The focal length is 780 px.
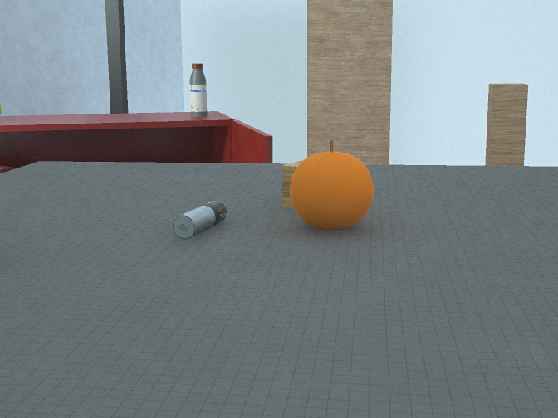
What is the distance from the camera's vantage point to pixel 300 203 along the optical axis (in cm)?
66.8

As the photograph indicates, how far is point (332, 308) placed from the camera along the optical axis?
0.474 m

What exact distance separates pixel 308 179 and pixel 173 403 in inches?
13.37

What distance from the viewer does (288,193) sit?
2.566 feet

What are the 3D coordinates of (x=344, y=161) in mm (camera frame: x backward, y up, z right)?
(-663, 41, 56)

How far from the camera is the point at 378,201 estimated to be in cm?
81.9

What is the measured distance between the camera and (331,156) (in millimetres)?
667

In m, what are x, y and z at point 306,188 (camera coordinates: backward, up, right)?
(-0.659, 0.017, 0.024)

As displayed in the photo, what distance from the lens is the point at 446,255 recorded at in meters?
0.599

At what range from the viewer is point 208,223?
2.221ft

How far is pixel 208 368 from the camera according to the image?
385mm

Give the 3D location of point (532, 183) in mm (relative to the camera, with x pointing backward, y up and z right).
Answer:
(-921, 30, 301)

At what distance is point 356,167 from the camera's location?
664 mm
